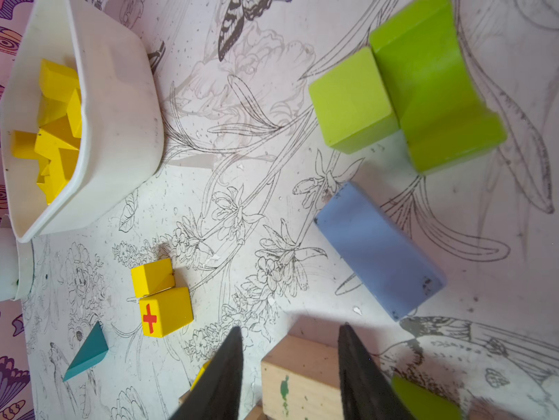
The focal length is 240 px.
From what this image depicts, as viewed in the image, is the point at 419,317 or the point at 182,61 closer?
the point at 419,317

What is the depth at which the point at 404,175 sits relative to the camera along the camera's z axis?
116 millimetres

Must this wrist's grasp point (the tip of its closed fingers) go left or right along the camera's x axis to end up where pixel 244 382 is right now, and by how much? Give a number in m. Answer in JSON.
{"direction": "left", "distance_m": 0.032}

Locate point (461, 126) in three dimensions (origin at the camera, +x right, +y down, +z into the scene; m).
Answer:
(0.065, -0.028, 0.081)

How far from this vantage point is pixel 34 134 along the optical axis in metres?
0.29

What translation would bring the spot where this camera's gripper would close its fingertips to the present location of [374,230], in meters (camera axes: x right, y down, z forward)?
(0.041, -0.040, 0.015)

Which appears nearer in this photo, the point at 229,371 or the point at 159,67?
the point at 229,371

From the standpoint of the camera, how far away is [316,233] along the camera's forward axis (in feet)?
0.48

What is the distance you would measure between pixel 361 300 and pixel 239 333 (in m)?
0.07

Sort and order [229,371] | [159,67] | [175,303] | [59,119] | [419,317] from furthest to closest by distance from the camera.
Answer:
[59,119] → [159,67] → [175,303] → [419,317] → [229,371]

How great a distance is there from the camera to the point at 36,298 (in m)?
0.49

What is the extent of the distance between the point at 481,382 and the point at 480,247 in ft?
0.19

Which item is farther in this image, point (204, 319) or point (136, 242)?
point (136, 242)

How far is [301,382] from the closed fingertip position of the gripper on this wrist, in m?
0.04

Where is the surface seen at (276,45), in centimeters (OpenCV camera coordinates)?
(-0.2, -10.1, 15.4)

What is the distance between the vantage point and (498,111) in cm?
9.5

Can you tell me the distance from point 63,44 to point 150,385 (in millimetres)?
334

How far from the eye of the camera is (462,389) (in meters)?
0.11

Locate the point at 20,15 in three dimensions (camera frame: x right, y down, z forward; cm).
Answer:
(-50.0, -35.0, 47.1)

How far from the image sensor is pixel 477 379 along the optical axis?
104 millimetres

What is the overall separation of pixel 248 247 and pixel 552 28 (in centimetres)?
18.1

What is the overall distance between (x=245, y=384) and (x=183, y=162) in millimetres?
177

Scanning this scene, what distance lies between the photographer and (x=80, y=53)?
163 millimetres

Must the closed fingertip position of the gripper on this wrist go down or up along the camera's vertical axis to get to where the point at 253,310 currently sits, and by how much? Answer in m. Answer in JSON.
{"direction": "down", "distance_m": 0.020}

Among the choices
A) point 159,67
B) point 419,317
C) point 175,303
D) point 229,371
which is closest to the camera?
point 229,371

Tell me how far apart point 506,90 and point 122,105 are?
23.3cm

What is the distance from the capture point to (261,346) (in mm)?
174
